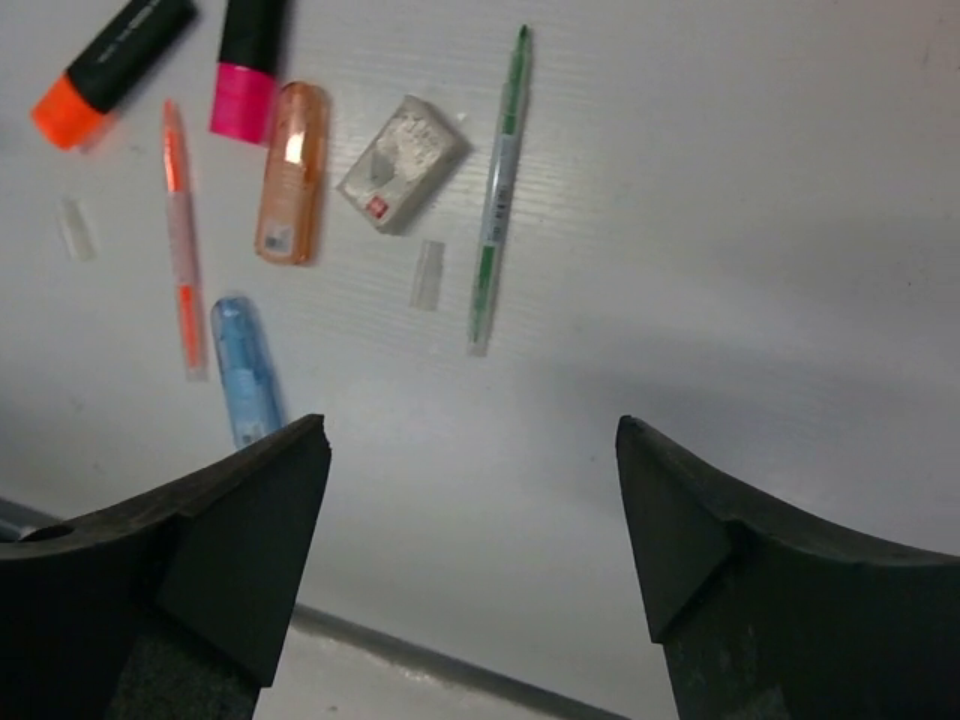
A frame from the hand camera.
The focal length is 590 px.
Operator: Forward gap along the approach axis between gripper tips and the white eraser at 408,161, in inches? Tell me briefly.
Robot: 5.8 inches more.
Operator: Approach-axis distance from fingertips to the thin orange pen at 174,149, please. Use inches. Tell me briefly.
Robot: Around 7.5 inches to go.
Operator: Is the pointing axis of your fingers within 1.5 inches of the green pen at 504,158?
Robot: Yep.
Operator: Approach-axis distance from fingertips to the green pen at 504,158, please. Use inches. Tell me briefly.
Robot: 6.0 inches along the approach axis.
Operator: Tell me whether the white eraser at 408,161 is left or right of the end effector. Tell me briefly.
Robot: Left, that's it.
Operator: Tell me whether the thin orange pen at 174,149 is left or right of the end effector. Tell me briefly.
Robot: Left, no doubt.
